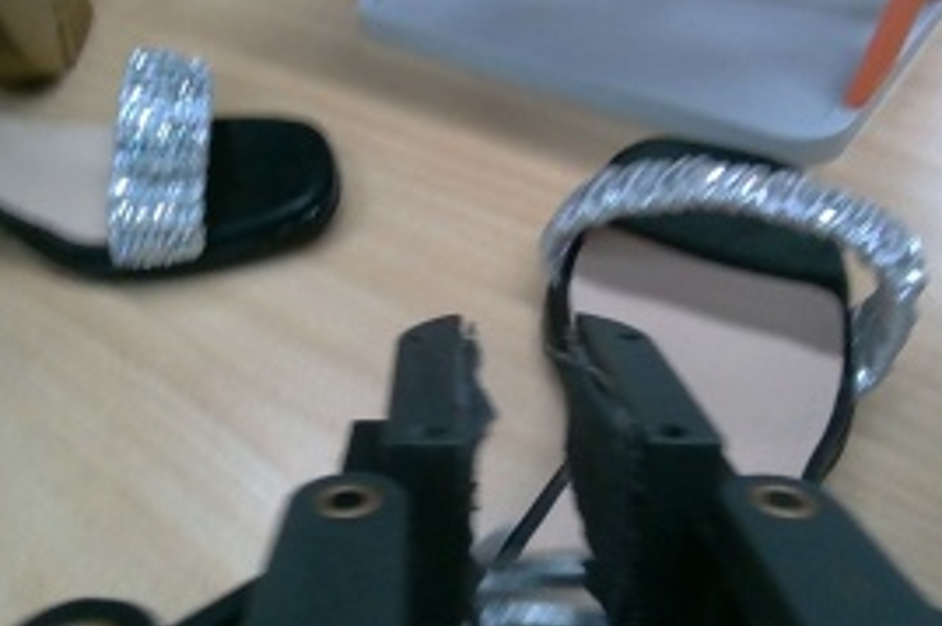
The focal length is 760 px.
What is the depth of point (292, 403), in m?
0.223
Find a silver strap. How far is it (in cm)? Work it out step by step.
Position in the image: (159, 173)
Endpoints: (115, 157), (206, 162)
Span in pixels = √((206 - 115)² + (162 - 157)²) = 91 px
Actual span ≈ 2.9 cm
Distance from the camera = focal length × actual span / span in pixels = 760 × 2.9 / 91 = 24.2 cm
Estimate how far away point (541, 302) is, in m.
0.243
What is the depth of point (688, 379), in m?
0.196
